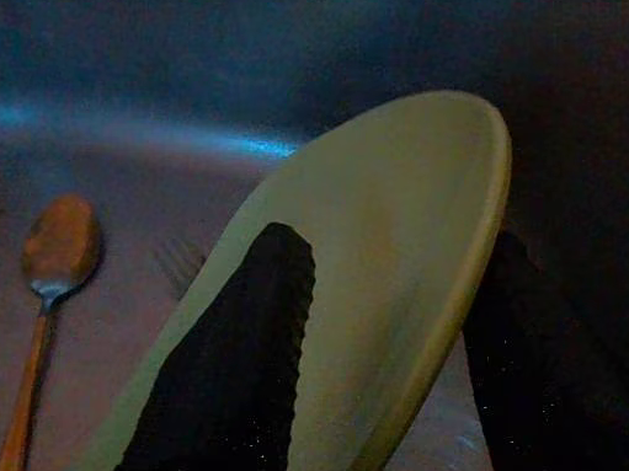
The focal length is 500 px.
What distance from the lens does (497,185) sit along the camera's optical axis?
0.086 metres

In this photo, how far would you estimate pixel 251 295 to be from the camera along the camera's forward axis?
76 millimetres

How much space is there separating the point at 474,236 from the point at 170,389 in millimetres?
52

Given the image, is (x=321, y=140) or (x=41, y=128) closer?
(x=321, y=140)

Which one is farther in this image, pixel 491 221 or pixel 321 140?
pixel 321 140

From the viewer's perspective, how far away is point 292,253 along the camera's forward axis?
0.285 ft

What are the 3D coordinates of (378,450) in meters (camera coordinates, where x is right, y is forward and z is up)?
(0.010, 0.075, -0.032)

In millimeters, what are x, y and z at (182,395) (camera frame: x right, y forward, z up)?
(-17, 64, -20)

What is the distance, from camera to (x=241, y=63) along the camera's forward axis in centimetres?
29.9

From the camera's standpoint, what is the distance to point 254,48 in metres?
0.291

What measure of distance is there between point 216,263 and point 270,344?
0.679 ft

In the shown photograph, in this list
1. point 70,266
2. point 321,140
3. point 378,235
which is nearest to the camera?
point 378,235

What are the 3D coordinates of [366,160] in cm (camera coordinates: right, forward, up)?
(2.0, 19.1, 3.0)

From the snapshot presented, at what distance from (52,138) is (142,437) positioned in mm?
335

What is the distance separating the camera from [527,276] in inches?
3.01

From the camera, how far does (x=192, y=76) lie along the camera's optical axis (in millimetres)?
313

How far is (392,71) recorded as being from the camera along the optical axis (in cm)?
28.0

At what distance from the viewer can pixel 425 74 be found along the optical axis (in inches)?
10.83

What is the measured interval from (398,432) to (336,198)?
0.444ft

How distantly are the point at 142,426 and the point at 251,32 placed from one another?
0.261 meters

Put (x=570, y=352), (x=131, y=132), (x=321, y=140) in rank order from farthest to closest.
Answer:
(x=131, y=132) → (x=321, y=140) → (x=570, y=352)

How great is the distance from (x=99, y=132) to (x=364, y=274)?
258mm

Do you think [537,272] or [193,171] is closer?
[537,272]
